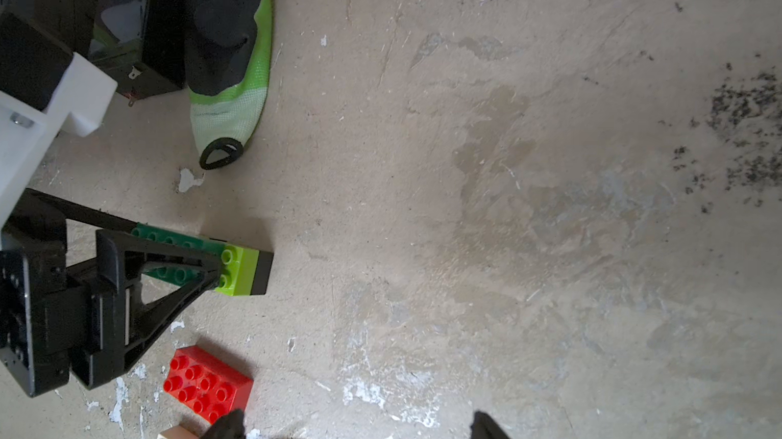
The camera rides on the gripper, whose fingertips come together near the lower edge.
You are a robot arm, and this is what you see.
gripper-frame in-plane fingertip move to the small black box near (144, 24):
173 millimetres to the left, then 108 millimetres up.
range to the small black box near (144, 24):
287 millimetres.
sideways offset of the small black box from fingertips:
173 millimetres to the left.
